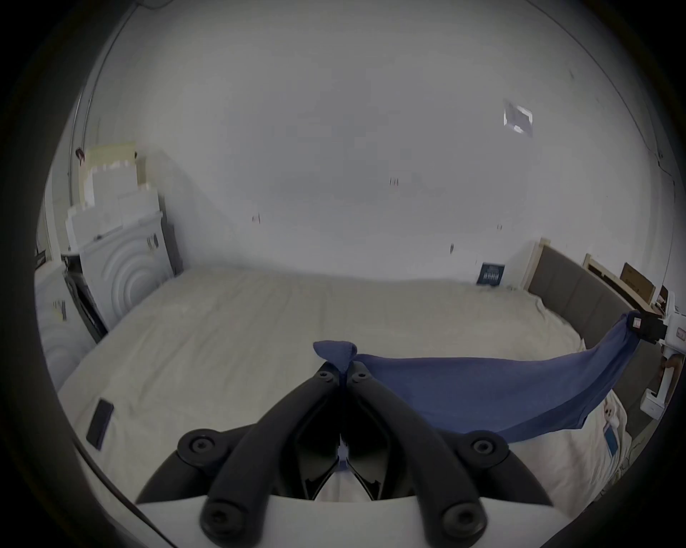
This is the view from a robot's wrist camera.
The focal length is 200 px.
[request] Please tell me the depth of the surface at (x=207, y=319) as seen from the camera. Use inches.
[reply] The surface at (x=207, y=319) lies at roughly 23.4 in from the camera.
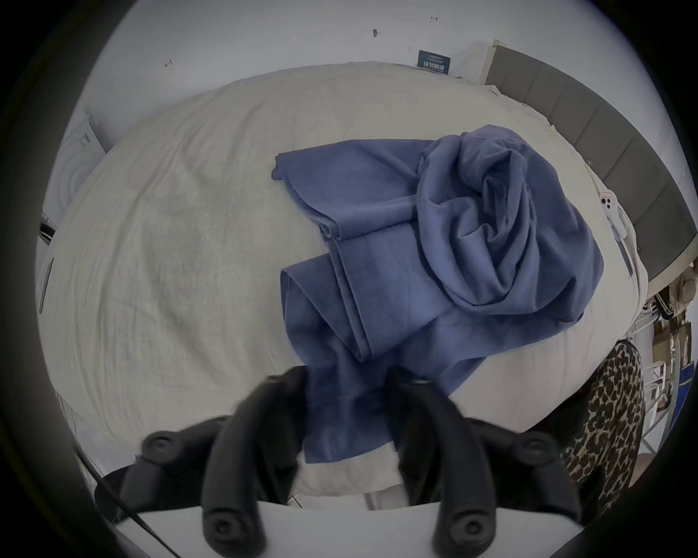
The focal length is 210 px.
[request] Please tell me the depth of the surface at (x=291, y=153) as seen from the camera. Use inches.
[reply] The surface at (x=291, y=153) lies at roughly 7.1 in from the camera.
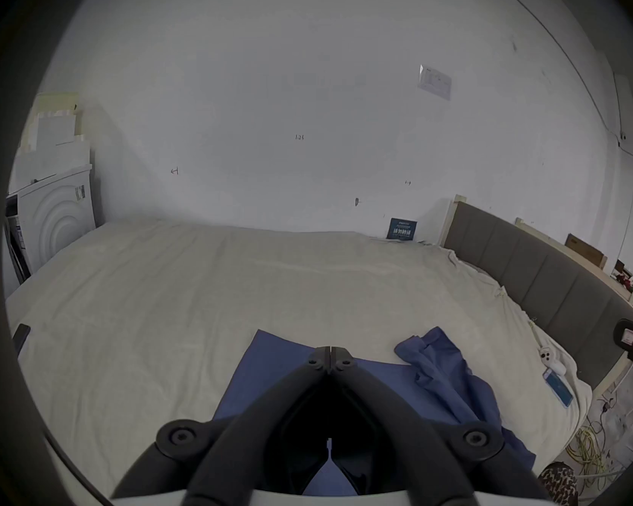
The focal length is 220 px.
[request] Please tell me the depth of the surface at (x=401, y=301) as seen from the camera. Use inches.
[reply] The surface at (x=401, y=301) lies at roughly 24.1 in from the camera.
